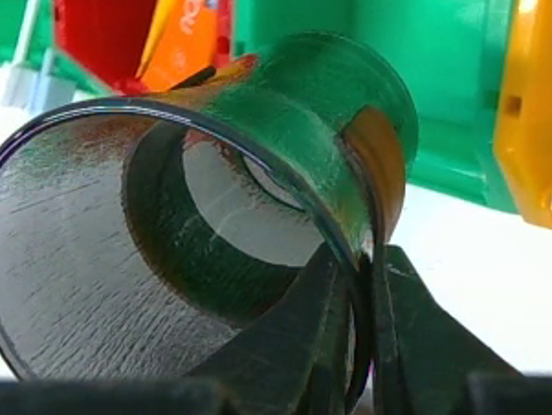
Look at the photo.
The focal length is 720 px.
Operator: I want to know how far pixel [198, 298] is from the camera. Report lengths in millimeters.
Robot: Approximately 191 millimeters
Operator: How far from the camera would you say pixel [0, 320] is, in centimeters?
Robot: Approximately 15.9 centimeters
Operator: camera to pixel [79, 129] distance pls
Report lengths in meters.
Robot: Approximately 0.150 meters
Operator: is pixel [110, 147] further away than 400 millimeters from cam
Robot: No
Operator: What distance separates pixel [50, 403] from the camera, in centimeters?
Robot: Approximately 3.5 centimeters
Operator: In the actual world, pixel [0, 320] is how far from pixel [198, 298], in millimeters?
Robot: Approximately 49 millimeters
